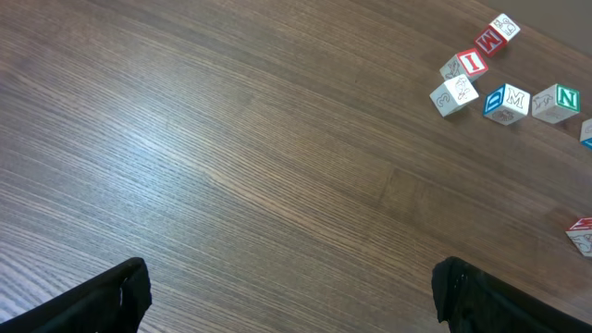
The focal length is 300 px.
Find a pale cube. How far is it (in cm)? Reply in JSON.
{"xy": [453, 95], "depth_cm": 31.2}
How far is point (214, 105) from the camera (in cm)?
29.6
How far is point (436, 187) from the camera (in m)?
0.31
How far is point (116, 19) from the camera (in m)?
0.31
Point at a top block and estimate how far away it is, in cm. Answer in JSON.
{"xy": [502, 29], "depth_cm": 35.0}
